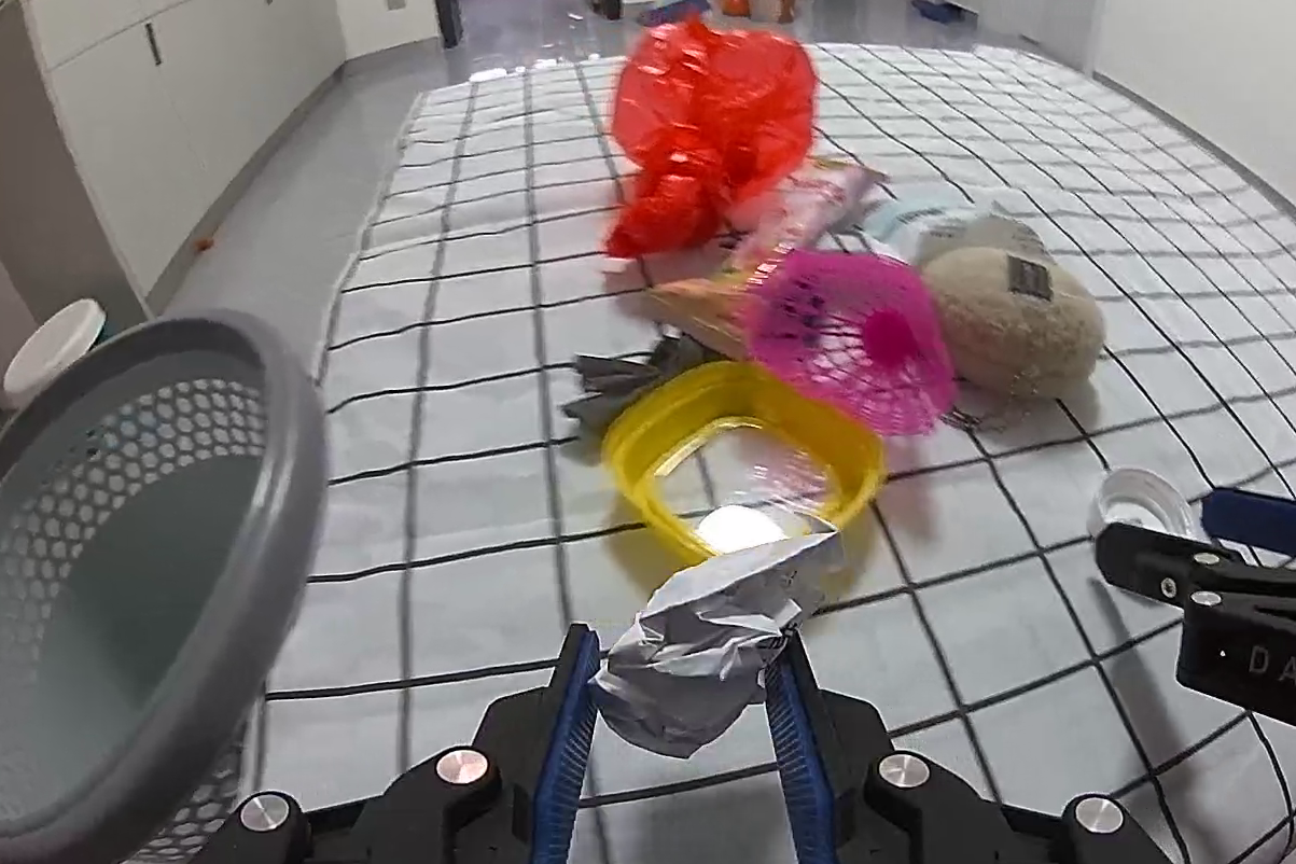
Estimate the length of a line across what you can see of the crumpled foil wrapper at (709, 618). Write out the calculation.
Actual size ≈ 2.2 cm
Opposite edges: (665, 582), (768, 666)
Apparent size = √((768 - 665)² + (666 - 582)²) = 133 px
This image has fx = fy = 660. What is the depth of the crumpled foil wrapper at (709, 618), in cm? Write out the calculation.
Depth = focal length · actual size / apparent size = 660 · 2.2 / 133 = 10.9 cm
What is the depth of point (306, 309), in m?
1.083
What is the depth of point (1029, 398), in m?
0.221
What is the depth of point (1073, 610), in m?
0.169
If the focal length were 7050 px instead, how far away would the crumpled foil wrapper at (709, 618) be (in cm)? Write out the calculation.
Depth = focal length · actual size / apparent size = 7050 · 2.2 / 133 = 116.6 cm
